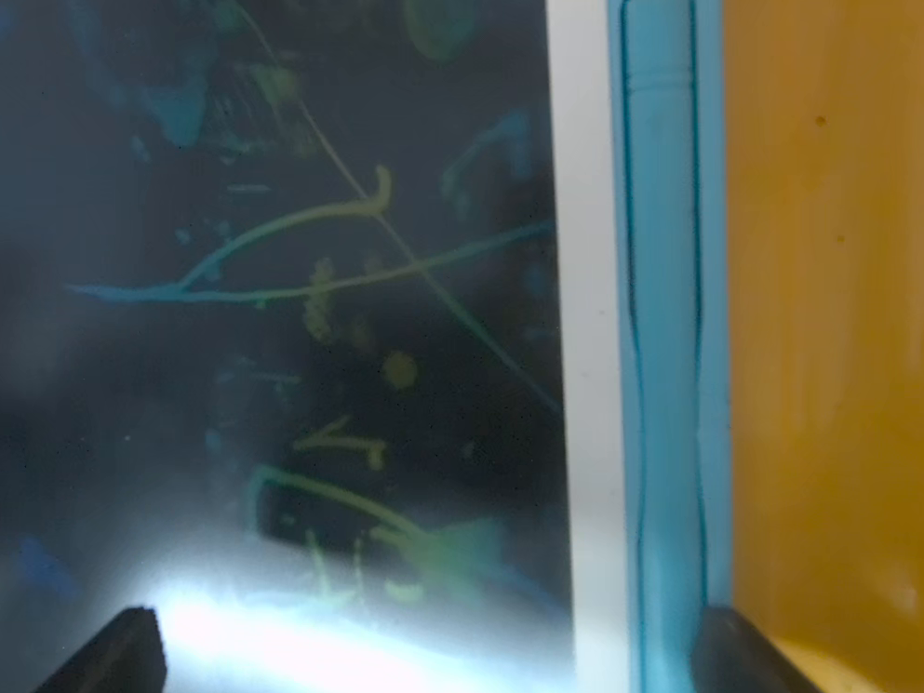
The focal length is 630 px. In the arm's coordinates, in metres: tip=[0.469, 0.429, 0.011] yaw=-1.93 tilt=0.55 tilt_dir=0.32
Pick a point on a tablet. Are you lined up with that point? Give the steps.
Tablet: at (128, 260)
Going straight down, the gripper lands at: (457, 619)
Offset right in the picture ≈ -0.056 m
Offset up in the picture ≈ 0.054 m
Picture right, in the arm's axes = (cos(yaw), sin(yaw)) = (cos(-1.93), sin(-1.93)) = (-0.352, -0.936)
Picture up, in the arm's axes = (-sin(yaw), cos(yaw)) = (0.936, -0.352)
Move = offset right × picture right + offset up × picture up = -0.056 × (-0.352, -0.936) + 0.054 × (0.936, -0.352) = (0.070, 0.033) m
Target = tip + move = (0.469, 0.429) + (0.070, 0.033) = (0.539, 0.462) m
Distance to move = √(0.070² + 0.033²) = 0.077 m
Lined up (within 0.02 m)? 0.077 ≥ 0.02, so no
